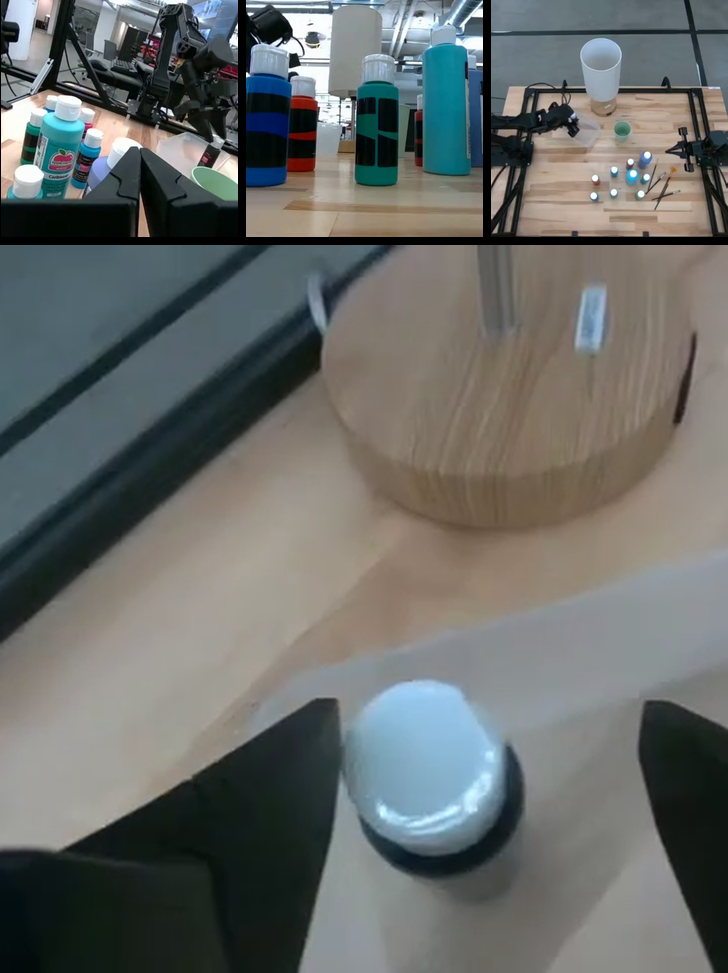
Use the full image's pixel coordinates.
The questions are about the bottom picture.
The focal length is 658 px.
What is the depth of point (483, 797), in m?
0.104
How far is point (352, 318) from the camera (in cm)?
26.1
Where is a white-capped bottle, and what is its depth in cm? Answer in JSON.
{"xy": [429, 776], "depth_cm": 10.6}
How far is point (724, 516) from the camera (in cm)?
23.7
